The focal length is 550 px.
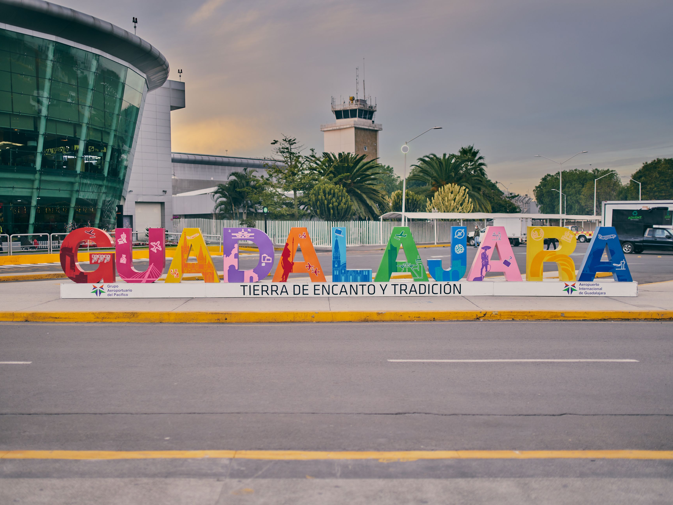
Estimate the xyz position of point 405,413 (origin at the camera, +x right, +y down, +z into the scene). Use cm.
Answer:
(69, 163, 556)

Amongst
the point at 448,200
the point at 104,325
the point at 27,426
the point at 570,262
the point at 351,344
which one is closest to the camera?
the point at 27,426

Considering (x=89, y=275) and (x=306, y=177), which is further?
(x=306, y=177)

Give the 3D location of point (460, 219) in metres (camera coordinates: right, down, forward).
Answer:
(11.75, -3.15, 52.41)

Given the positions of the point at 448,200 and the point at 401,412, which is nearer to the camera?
the point at 401,412

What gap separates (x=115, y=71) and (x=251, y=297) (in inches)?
1293

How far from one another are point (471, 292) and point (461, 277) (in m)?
0.47

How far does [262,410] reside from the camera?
18.5 ft

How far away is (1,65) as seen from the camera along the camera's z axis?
33.0 meters

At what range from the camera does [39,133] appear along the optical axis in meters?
35.0

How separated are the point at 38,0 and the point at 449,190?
130 ft

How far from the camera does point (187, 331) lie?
390 inches

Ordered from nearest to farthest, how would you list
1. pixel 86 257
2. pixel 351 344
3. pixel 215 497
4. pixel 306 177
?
1. pixel 215 497
2. pixel 351 344
3. pixel 86 257
4. pixel 306 177

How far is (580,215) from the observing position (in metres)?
67.7

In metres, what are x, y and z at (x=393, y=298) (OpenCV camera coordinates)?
(1.35, 1.08, 12.93)

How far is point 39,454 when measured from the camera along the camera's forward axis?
15.1 feet

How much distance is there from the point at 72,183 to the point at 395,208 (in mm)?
40571

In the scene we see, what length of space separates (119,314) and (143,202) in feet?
152

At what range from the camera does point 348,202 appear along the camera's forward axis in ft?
155

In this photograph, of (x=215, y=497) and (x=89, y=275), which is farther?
(x=89, y=275)

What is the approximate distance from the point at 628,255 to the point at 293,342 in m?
27.3

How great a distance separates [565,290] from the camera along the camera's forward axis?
13167 millimetres

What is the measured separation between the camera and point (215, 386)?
6.48 m
